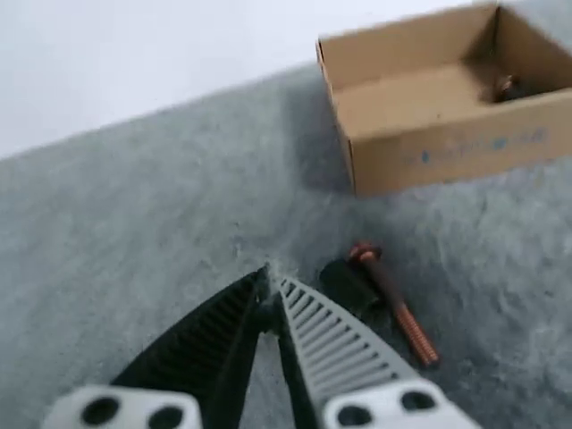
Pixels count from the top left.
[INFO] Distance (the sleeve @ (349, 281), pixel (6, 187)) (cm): 33
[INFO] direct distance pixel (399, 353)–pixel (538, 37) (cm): 25
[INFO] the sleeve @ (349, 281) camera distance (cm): 21
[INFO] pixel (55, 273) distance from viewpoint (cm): 27
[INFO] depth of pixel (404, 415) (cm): 7
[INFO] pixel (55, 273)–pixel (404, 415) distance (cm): 27
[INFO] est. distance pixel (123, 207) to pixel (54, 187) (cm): 9
